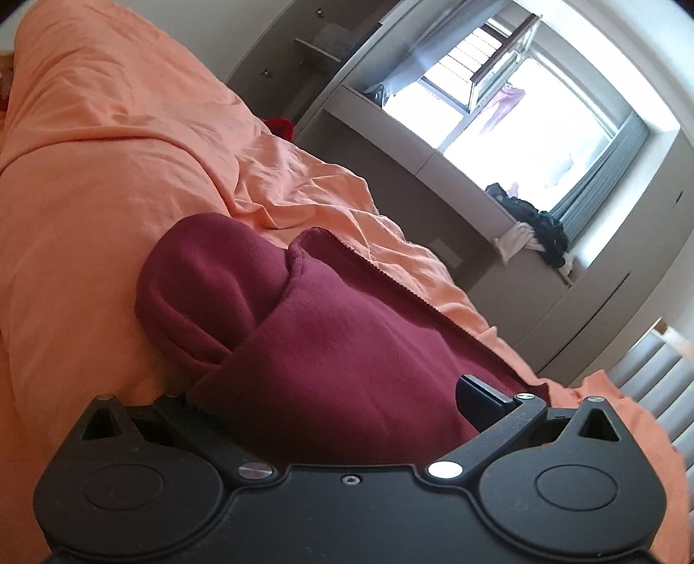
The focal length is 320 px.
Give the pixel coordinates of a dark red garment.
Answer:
[347,347]

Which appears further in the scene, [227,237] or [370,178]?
[370,178]

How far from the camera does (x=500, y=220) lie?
1669mm

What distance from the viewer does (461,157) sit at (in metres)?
2.31

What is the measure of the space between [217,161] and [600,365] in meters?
2.30

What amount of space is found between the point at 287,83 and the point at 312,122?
0.65m

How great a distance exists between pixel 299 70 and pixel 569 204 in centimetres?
224.3

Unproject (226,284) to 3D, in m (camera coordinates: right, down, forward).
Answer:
(-0.049, -0.007, 0.119)

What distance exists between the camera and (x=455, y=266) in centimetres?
232.0

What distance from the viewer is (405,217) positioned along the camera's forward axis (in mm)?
2311

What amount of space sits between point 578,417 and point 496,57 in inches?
87.92

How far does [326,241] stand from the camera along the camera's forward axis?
0.979ft

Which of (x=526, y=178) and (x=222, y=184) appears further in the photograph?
(x=526, y=178)

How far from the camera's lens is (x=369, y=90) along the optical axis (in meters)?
1.81

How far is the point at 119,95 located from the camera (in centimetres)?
19.7

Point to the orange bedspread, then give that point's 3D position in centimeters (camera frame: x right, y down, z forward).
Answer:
(87, 182), at (-13.8, -6.2, 11.8)

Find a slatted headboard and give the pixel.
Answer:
(651, 382)

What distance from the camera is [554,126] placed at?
2.08 metres

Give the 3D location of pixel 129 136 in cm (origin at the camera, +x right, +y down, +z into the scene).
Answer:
(-16.1, -11.9, 16.9)

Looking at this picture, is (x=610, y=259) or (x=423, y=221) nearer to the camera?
(x=610, y=259)
